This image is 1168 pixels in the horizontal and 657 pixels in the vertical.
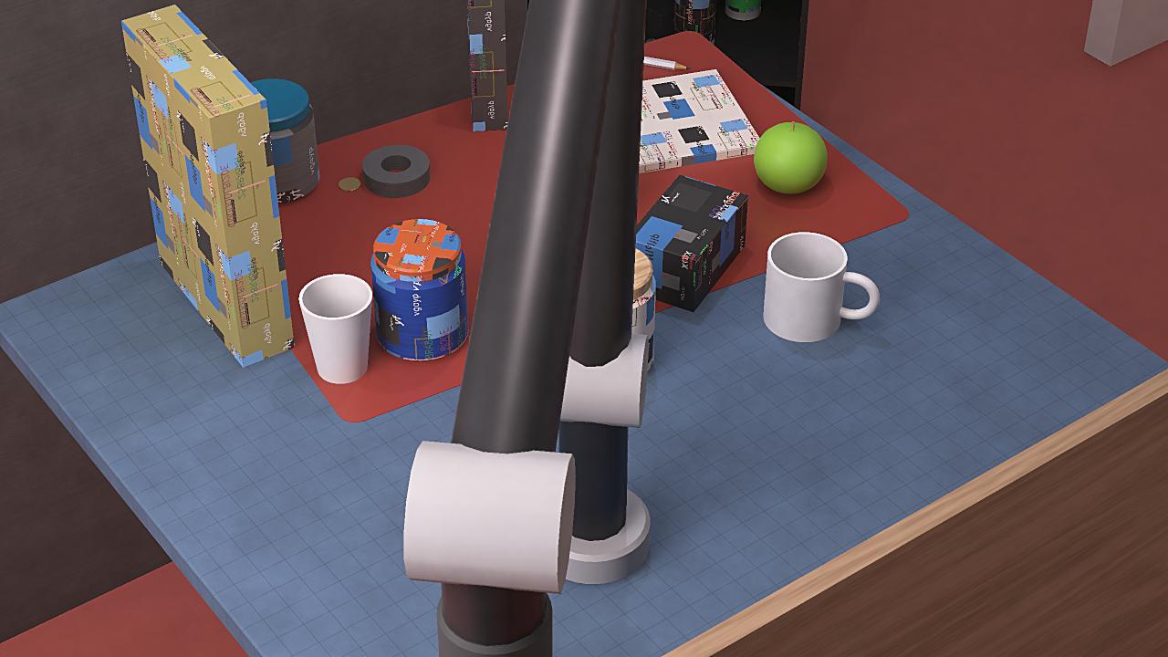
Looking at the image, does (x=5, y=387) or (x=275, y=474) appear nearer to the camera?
(x=275, y=474)

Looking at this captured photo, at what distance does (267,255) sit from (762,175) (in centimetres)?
55.3

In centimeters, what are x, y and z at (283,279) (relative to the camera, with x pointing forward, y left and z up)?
(194.1, 28.3, 4.6)

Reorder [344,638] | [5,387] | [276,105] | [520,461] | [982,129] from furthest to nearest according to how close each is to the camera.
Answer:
[982,129] → [5,387] → [276,105] → [344,638] → [520,461]

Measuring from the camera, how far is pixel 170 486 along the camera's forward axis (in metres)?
1.850

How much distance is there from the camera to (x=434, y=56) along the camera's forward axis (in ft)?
8.859

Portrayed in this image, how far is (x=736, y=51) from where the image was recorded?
11.405ft

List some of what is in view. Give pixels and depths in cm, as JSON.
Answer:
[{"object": "jar", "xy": [420, 290], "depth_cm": 192.0}]

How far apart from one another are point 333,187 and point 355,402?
1.146ft

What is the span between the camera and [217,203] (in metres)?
1.858

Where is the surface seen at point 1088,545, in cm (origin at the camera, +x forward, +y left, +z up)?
(174.1, -42.5, -18.3)

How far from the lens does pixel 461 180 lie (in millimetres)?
2213

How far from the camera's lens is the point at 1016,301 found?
6.747 feet

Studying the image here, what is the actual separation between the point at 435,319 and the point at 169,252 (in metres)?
0.301

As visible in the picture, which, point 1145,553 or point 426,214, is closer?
point 1145,553

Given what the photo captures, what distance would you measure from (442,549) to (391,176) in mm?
1149

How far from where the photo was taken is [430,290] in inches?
75.70

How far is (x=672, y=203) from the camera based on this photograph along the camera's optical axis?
2.070 metres
